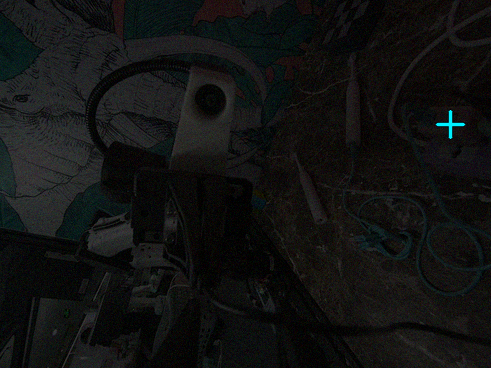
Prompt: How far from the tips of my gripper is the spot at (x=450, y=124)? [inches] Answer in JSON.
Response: {"value_in": 10.2}

